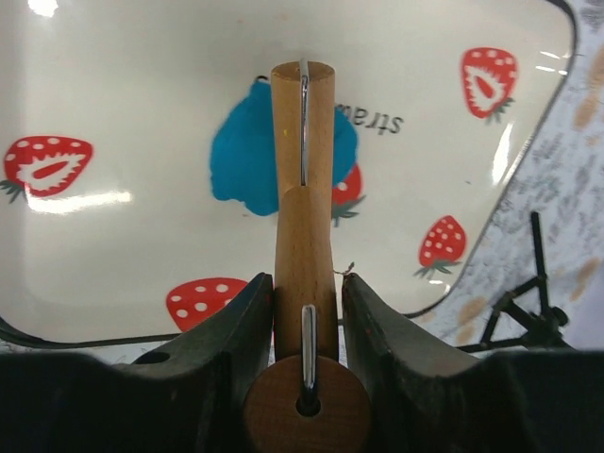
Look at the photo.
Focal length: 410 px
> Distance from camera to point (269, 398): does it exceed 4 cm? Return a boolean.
True
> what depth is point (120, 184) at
21.9 cm
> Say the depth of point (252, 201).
25.7 cm
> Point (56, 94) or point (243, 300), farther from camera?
Point (56, 94)
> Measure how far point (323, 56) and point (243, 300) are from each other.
16.8 cm
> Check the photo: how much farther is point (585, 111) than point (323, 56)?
12.7 cm
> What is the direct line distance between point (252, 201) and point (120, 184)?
7.6 cm
